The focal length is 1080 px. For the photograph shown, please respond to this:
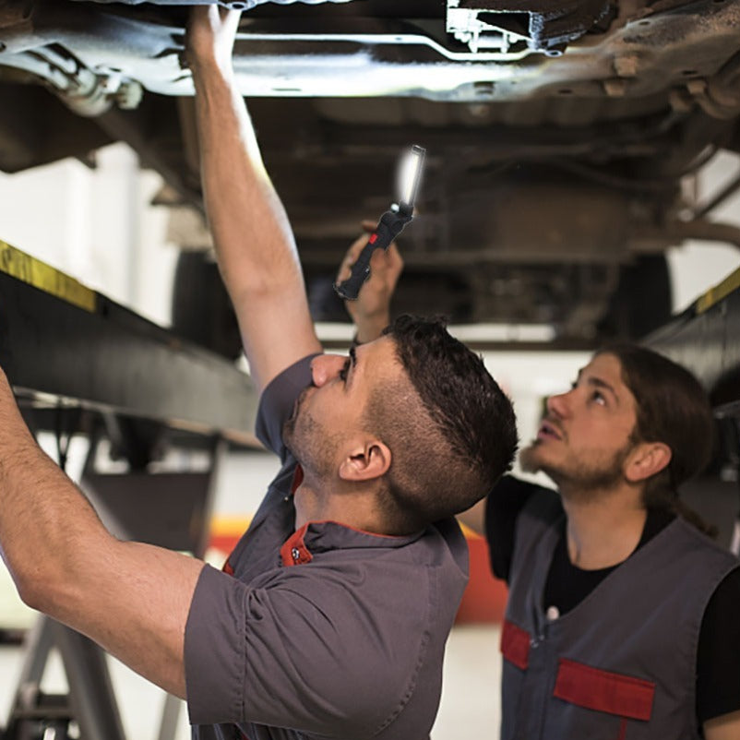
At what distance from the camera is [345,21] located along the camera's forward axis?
177 centimetres

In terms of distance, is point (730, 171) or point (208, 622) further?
point (730, 171)

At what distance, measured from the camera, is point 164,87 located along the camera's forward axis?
201 cm

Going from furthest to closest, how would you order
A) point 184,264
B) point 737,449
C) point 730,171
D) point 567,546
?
point 730,171, point 184,264, point 737,449, point 567,546

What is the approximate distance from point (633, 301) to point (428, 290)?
0.94m

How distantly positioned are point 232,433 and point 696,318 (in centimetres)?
192

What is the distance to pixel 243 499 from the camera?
35.7ft

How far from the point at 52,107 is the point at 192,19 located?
1192mm

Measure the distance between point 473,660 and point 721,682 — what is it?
546cm

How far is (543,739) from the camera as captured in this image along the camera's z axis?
6.61 ft

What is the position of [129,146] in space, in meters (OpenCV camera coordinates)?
(-0.64, -0.60, 2.87)

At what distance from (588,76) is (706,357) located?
651 millimetres

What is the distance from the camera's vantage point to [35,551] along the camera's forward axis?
50.9 inches

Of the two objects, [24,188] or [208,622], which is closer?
[208,622]

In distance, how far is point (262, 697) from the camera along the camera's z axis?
4.29 ft

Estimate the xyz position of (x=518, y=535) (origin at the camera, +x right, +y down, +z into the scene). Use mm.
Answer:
(320, 358, 2345)

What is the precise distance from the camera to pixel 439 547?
64.3 inches

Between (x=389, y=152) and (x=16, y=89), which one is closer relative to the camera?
(x=16, y=89)

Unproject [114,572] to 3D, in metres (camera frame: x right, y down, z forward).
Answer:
(-0.31, 0.24, 1.29)

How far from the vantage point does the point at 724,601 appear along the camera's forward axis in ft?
6.23

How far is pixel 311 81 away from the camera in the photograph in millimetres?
1927

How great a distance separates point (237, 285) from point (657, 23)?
32.6 inches

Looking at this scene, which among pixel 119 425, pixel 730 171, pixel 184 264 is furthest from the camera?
pixel 730 171
